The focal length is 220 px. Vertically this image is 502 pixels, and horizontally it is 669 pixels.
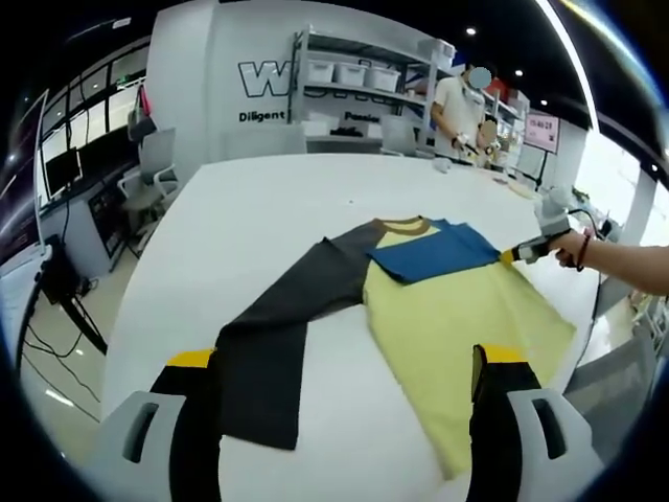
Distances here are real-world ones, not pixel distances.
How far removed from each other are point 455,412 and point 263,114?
2.74 m

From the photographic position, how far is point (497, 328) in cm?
24.3

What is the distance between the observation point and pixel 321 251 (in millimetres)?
356

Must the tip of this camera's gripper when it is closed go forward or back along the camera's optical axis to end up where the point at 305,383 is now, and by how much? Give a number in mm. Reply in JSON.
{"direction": "forward", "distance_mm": 62}

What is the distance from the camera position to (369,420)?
15.8 cm

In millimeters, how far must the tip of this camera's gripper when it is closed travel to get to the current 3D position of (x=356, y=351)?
114

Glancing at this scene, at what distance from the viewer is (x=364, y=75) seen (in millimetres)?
1745

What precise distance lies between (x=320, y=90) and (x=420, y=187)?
2.26 metres

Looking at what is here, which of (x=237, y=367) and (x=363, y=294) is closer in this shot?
(x=237, y=367)

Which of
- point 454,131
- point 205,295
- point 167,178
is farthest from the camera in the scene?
point 167,178

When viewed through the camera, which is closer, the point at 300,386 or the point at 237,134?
the point at 300,386

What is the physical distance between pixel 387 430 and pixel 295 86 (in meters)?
2.73

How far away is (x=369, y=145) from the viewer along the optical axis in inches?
90.06

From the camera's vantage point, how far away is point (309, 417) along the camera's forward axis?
0.515 ft

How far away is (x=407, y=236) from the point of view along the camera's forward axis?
416 mm

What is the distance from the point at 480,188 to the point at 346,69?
1753 millimetres

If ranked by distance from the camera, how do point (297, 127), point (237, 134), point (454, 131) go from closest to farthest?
point (237, 134) → point (297, 127) → point (454, 131)

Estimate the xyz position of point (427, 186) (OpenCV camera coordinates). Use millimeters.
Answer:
(313, -231, 731)

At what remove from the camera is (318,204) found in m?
0.51

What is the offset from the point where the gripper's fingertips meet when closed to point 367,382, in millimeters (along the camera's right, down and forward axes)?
(30, 80, 67)

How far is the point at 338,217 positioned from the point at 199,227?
0.30 m

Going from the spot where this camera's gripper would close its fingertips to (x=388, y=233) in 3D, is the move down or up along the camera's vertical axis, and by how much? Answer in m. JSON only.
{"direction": "up", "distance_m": 0.084}

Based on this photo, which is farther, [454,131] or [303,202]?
[454,131]

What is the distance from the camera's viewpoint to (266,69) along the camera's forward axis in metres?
1.75

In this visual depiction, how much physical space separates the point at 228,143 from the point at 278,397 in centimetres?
108.5

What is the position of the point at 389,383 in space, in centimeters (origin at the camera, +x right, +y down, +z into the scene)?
(5.0, 13.3, 19.1)

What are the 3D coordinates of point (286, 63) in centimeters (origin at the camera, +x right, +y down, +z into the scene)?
(-60.0, -212.6, 178.6)
